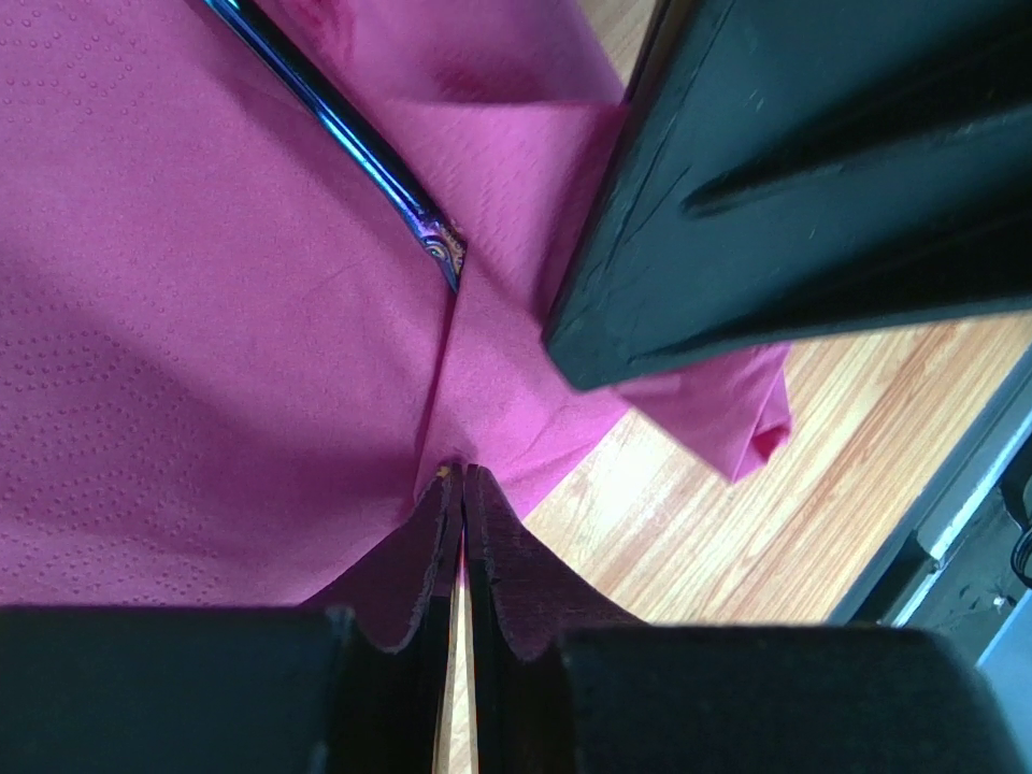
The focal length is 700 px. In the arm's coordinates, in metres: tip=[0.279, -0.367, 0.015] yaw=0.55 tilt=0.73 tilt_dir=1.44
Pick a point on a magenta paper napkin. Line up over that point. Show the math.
Magenta paper napkin: pixel (215, 374)
Where the gripper would land: (453, 474)
Offset right in the image ≈ -0.048 m
Offset up in the image ≈ 0.031 m
Image right, in the arm's axes = (cos(yaw), sin(yaw)) = (cos(0.55), sin(0.55)) = (0.853, 0.523)
Image up, in the arm's axes = (-sin(yaw), cos(yaw)) = (-0.523, 0.853)
Move = offset right × image right + offset up × image up = -0.048 × (0.853, 0.523) + 0.031 × (-0.523, 0.853) = (-0.057, 0.001) m
Goal = tip + move = (0.279, -0.367) + (-0.057, 0.001) = (0.222, -0.366) m
Distance to move = √((-0.057)² + 0.001²) = 0.057 m
Lined up before the move (within 0.02 m)? 0.057 ≥ 0.02, so no
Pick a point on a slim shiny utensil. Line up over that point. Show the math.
Slim shiny utensil: pixel (263, 36)
Where the gripper would land: (453, 474)
Offset right in the image ≈ -0.036 m
Offset up in the image ≈ 0.083 m
Image right, in the arm's axes = (cos(yaw), sin(yaw)) = (cos(0.55), sin(0.55)) = (0.853, 0.523)
Image up, in the arm's axes = (-sin(yaw), cos(yaw)) = (-0.523, 0.853)
Move = offset right × image right + offset up × image up = -0.036 × (0.853, 0.523) + 0.083 × (-0.523, 0.853) = (-0.074, 0.052) m
Goal = tip + move = (0.279, -0.367) + (-0.074, 0.052) = (0.205, -0.315) m
Distance to move = √((-0.074)² + 0.052²) = 0.090 m
Lined up before the move (within 0.02 m)? 0.090 ≥ 0.02, so no
